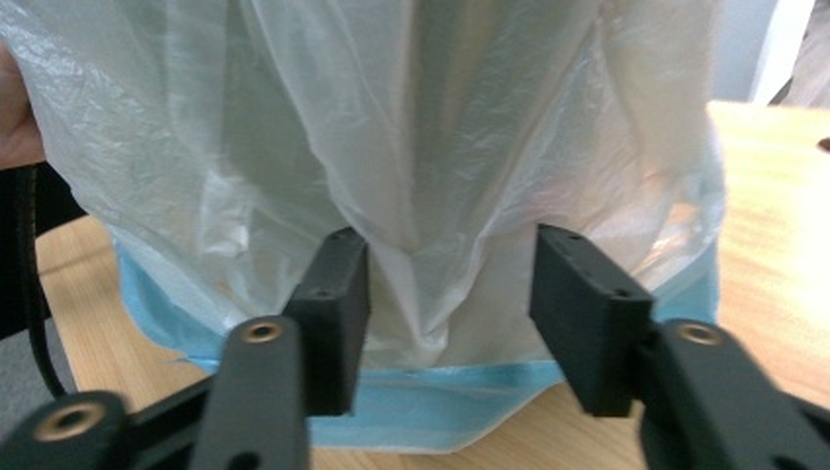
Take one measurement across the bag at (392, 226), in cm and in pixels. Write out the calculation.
Actual span ≈ 16.3 cm
Opposite edges: (108, 226), (719, 226)
Apparent span = 719 − 108 = 611 px
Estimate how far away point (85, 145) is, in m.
0.091
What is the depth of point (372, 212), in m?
0.087
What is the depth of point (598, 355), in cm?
7.2
